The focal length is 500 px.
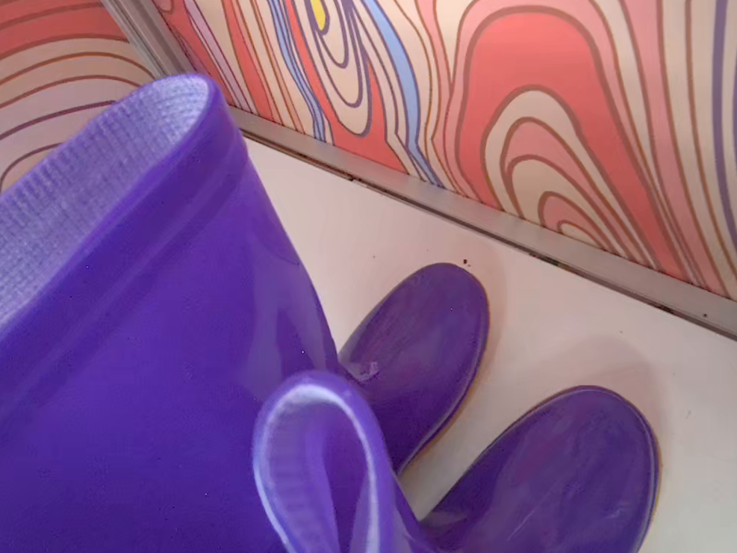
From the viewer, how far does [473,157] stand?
41.8 cm

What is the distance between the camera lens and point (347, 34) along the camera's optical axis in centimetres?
40.9

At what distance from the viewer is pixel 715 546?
0.267 meters

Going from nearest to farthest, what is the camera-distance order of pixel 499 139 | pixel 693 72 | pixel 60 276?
pixel 60 276 → pixel 693 72 → pixel 499 139

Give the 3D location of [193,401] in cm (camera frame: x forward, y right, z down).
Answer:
(15.5, -5.6, 3.7)

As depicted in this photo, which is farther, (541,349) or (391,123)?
(391,123)

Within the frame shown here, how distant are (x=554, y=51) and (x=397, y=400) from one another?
0.221m

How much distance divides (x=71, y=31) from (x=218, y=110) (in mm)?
511

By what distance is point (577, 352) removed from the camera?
34.0cm

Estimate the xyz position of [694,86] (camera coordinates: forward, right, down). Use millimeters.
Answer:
(272, 167, -90)

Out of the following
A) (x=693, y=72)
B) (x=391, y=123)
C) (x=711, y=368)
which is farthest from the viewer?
(x=391, y=123)

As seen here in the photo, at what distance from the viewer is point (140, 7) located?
55.4cm

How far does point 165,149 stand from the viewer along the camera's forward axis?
0.139 meters

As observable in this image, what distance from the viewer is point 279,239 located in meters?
0.174

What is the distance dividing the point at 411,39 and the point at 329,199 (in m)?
0.154

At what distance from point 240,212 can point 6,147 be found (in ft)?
1.672

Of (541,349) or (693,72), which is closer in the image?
(693,72)

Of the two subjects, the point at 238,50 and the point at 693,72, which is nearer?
the point at 693,72

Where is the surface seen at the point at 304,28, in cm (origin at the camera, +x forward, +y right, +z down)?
(43.6, -5.6, -19.5)

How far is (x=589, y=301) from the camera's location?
355 millimetres

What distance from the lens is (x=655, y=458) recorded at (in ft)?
0.950

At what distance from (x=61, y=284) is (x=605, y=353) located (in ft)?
1.041

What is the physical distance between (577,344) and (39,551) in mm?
314
